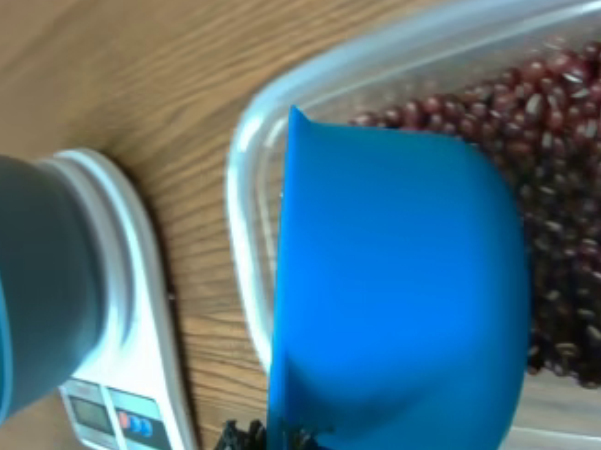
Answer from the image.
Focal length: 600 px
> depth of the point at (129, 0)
14.0 inches.
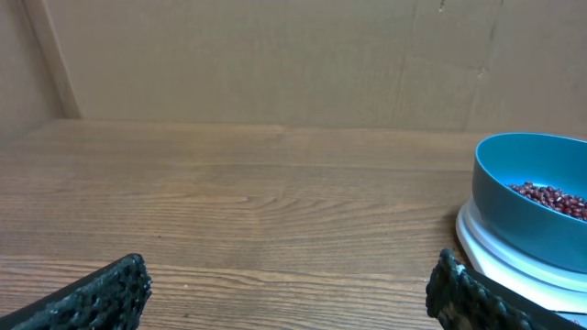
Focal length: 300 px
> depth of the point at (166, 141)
21.7 inches.
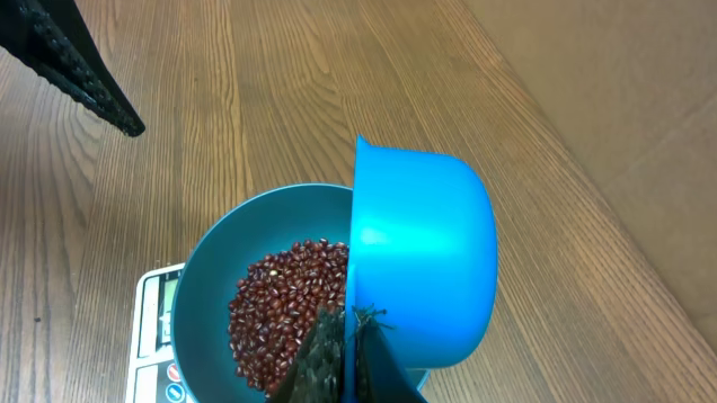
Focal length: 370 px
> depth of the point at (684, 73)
12.3 inches.
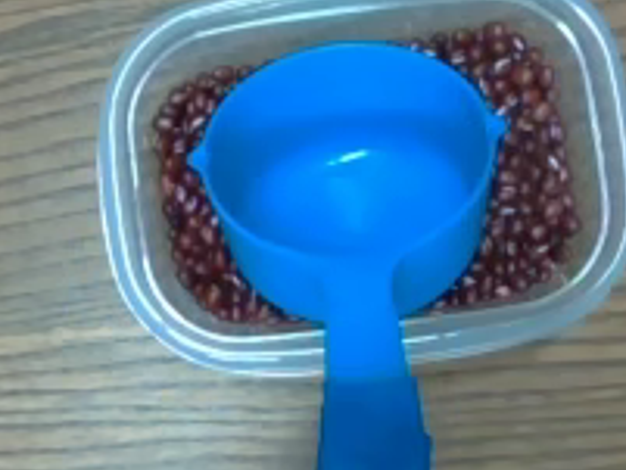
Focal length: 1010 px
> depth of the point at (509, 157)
13.4 inches.
